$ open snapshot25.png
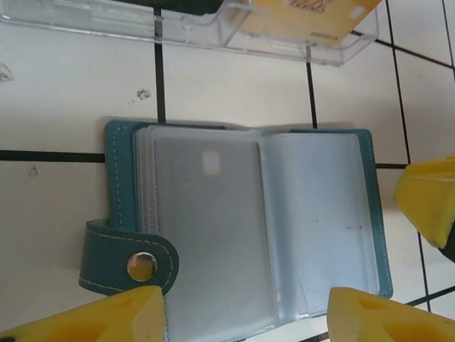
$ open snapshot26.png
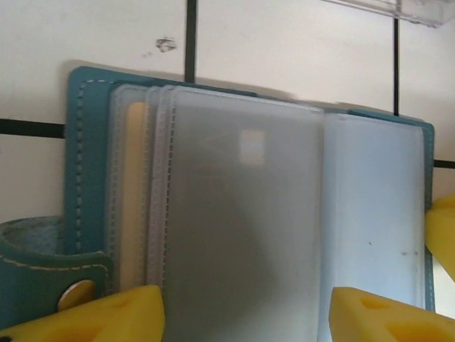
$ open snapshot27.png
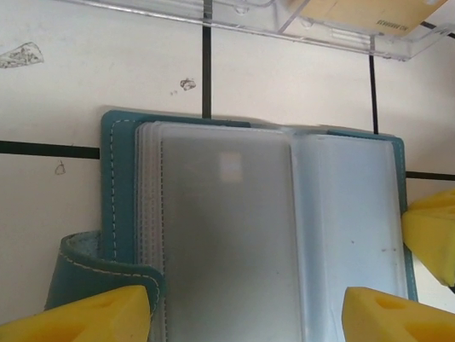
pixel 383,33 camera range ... 18.9 centimeters
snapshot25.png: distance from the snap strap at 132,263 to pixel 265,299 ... 7.5 centimeters
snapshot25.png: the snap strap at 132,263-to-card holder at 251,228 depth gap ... 5.0 centimeters
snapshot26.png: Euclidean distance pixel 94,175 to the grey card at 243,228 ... 4.5 centimeters
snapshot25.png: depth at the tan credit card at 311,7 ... 18.6 centimeters
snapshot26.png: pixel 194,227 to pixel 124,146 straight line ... 3.0 centimeters
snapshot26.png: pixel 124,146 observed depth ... 9.4 centimeters
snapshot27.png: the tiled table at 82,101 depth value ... 11.7 centimeters
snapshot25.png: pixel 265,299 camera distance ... 15.8 centimeters
